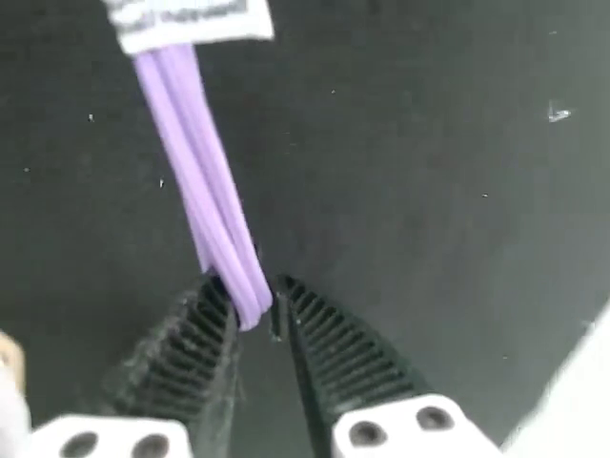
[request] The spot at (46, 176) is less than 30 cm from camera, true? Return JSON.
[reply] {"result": true}
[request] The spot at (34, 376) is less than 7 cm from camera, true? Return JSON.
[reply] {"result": false}
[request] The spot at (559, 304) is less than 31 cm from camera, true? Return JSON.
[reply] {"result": false}
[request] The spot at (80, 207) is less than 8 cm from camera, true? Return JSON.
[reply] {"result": false}
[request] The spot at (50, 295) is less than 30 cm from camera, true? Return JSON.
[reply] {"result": true}
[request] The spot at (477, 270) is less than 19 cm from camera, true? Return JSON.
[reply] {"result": false}
